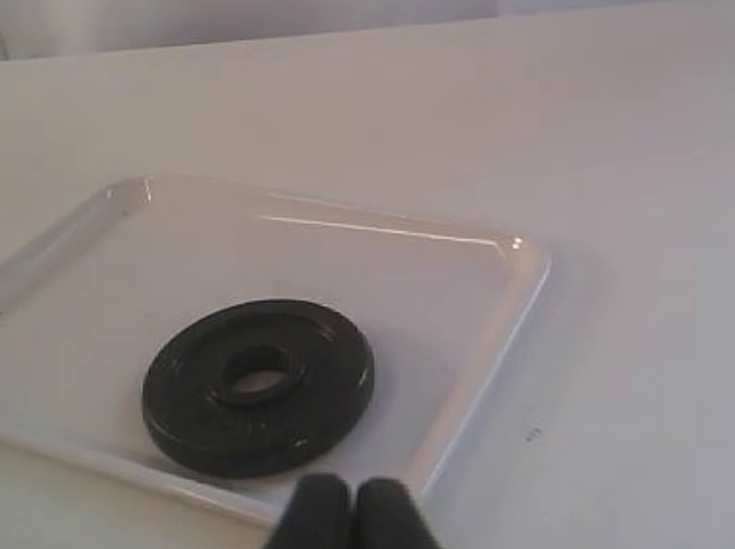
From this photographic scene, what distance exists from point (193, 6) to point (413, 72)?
0.20m

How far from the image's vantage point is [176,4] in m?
0.71

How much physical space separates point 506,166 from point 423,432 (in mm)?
196

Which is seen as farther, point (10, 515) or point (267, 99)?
point (267, 99)

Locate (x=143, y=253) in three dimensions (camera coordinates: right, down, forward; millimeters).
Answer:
(-111, -10, 468)

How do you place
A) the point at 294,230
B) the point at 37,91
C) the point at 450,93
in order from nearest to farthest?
the point at 294,230 → the point at 450,93 → the point at 37,91

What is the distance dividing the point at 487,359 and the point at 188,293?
0.15 meters

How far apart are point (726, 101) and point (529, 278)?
0.19 m

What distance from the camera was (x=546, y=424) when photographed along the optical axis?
1.100 feet

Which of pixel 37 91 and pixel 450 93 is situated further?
pixel 37 91

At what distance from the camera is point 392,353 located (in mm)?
379

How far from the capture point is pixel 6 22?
733 millimetres

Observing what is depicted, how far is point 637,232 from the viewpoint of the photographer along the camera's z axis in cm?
42.7

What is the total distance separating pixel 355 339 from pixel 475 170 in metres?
0.16

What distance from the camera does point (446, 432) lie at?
0.34 metres

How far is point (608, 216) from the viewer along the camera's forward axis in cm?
44.1

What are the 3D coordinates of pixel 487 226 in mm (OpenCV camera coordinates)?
(55, -22, 442)

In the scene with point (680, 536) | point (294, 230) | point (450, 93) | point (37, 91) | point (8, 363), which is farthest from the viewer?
point (37, 91)

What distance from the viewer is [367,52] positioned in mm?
650

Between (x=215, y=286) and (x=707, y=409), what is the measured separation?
0.715 feet

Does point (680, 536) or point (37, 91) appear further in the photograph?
point (37, 91)

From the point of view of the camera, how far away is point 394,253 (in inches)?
17.28

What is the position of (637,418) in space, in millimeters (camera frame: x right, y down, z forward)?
(93, 50, 332)
